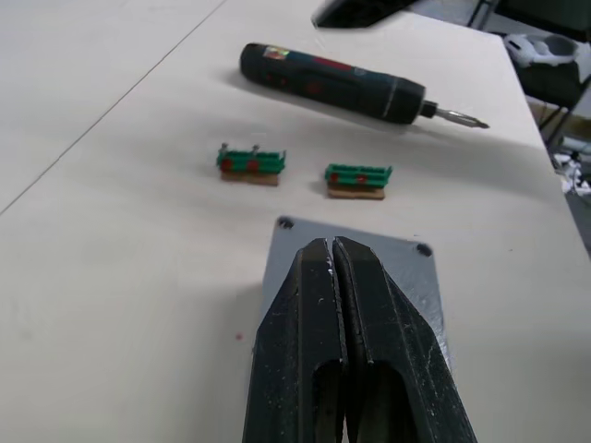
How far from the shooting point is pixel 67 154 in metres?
0.237

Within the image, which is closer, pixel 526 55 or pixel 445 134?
pixel 445 134

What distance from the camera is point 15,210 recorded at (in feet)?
0.663

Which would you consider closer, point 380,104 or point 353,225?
point 353,225

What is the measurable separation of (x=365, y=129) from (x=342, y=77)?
0.049 metres

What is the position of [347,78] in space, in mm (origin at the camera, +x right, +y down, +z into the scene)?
(44, -123, 311)

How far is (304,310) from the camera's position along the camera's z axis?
0.208 feet

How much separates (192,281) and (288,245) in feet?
0.210

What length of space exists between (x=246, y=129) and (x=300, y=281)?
23.5cm

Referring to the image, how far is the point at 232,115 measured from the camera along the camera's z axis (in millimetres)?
296

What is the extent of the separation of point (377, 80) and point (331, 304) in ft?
0.935

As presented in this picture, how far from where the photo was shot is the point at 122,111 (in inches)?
10.88

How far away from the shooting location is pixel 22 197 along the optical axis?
209mm

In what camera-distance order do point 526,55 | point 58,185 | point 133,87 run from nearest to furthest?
point 58,185 → point 133,87 → point 526,55

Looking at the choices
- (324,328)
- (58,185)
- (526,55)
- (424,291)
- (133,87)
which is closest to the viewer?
(324,328)

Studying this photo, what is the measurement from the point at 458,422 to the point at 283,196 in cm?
20.2

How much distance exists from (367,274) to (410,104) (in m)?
0.278

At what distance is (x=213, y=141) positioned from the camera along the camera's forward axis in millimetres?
270

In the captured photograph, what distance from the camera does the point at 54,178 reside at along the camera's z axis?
222 millimetres

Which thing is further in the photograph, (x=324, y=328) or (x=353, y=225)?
(x=353, y=225)

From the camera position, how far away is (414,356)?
0.057 m

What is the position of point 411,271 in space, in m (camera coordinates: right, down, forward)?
(0.048, 0.021, 0.152)

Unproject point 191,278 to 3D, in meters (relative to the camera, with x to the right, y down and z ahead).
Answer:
(-0.054, 0.029, 0.187)
